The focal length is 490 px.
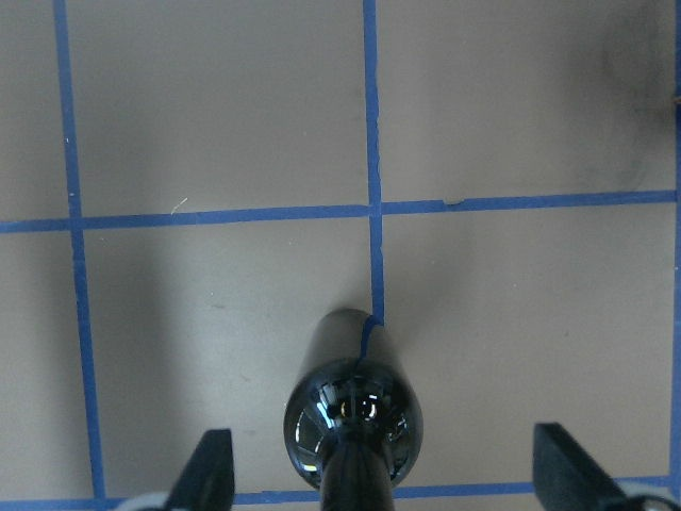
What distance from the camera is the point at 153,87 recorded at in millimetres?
385

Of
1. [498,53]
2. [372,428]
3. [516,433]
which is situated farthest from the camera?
[516,433]

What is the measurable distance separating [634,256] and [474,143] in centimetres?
15.7

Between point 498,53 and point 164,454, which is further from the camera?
point 164,454

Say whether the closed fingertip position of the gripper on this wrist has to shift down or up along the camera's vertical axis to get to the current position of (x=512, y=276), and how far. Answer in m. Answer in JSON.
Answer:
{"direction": "up", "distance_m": 0.041}

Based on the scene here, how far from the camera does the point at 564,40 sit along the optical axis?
0.38m

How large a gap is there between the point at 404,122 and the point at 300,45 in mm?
101

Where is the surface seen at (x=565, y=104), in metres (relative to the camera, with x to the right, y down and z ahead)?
(0.170, -0.115, 0.382)

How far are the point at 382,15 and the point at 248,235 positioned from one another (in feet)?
0.66

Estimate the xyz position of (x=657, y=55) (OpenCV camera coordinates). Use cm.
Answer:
(24.0, -15.2, 37.8)

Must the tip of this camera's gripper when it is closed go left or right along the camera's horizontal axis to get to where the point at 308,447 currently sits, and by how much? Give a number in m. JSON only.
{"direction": "left", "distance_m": 0.030}

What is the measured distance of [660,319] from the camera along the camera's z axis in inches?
15.58

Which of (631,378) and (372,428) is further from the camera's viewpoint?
(631,378)

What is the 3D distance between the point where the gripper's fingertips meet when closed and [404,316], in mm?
241

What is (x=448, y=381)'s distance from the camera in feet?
1.32

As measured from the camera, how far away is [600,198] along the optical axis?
388mm

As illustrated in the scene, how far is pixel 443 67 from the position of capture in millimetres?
381

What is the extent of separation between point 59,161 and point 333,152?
0.22m

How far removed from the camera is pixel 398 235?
0.39m

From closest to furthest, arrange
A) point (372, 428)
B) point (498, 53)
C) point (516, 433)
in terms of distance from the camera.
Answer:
point (372, 428) → point (498, 53) → point (516, 433)

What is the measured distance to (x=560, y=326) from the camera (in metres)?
0.40

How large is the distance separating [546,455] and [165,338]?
0.34 meters

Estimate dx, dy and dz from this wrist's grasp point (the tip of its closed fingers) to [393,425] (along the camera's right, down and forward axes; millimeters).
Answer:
(11, 23, 77)

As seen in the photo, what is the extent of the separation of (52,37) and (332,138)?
23.3 centimetres

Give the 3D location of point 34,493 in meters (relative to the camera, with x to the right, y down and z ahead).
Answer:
(-0.266, 0.205, 0.415)

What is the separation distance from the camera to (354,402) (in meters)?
0.24

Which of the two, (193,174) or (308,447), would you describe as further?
(193,174)
